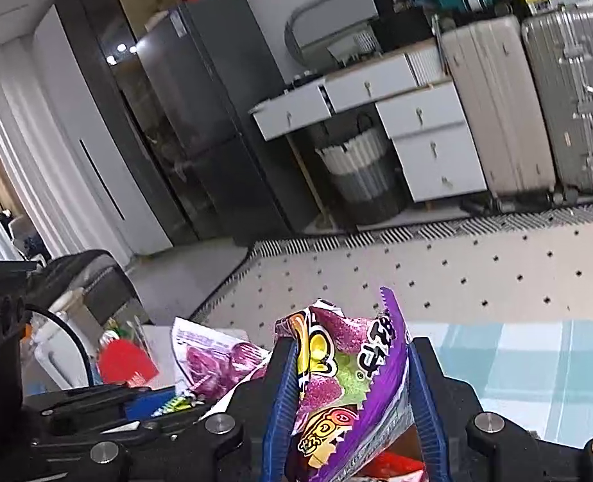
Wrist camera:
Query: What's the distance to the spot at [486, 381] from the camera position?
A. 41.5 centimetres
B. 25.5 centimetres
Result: A. 41.5 centimetres
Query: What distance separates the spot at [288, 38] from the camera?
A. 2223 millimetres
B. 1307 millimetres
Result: A. 2223 millimetres
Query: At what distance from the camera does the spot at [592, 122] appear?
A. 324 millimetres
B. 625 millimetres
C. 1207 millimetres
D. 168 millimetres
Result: C. 1207 millimetres
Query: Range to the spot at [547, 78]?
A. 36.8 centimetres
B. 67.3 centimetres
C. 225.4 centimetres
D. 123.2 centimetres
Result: D. 123.2 centimetres
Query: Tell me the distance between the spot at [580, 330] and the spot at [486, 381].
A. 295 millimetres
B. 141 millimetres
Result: B. 141 millimetres
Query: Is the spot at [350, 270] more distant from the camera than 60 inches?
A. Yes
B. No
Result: A. Yes
